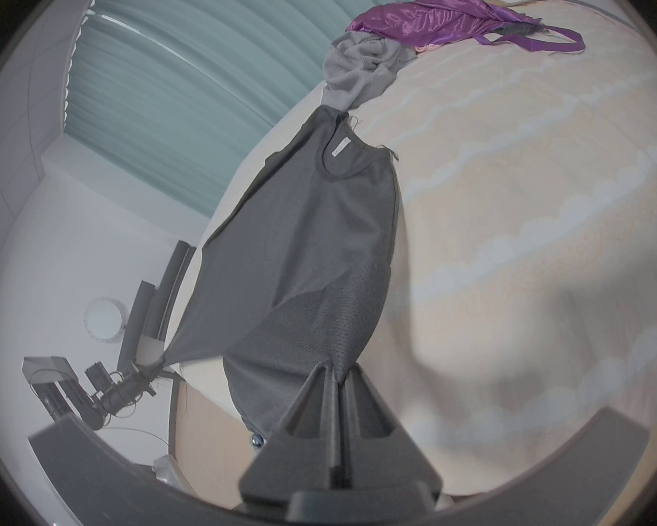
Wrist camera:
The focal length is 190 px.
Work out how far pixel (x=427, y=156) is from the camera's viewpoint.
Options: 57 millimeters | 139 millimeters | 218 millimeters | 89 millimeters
139 millimeters
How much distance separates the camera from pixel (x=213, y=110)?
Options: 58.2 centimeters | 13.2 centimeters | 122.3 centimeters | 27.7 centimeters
122.3 centimeters
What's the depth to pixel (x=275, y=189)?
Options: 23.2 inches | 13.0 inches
13.0 inches
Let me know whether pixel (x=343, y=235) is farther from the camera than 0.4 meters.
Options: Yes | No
No
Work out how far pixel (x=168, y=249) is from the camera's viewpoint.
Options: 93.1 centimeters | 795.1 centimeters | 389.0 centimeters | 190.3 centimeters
190.3 centimeters
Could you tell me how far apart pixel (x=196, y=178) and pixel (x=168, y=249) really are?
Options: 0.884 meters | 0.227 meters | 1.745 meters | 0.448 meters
0.884 meters
